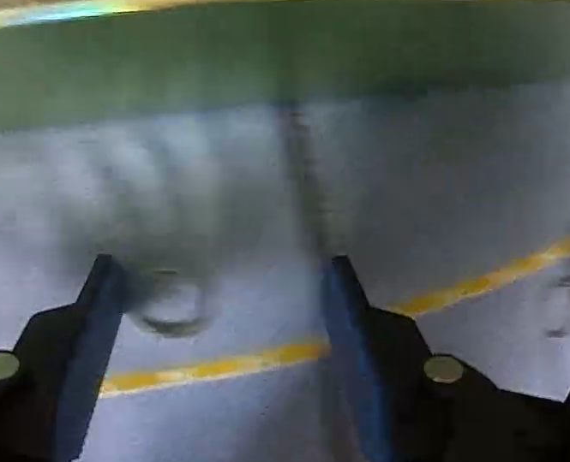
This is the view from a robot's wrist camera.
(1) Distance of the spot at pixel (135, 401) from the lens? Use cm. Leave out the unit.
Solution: 10.0
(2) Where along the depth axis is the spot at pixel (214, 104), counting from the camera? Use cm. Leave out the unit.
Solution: 10.2
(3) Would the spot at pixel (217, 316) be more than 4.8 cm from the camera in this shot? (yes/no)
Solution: yes
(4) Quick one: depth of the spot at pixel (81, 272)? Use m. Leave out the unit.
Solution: 0.098
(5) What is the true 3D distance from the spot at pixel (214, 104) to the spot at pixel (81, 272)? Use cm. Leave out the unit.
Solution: 4.3
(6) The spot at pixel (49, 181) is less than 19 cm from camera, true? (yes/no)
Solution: yes
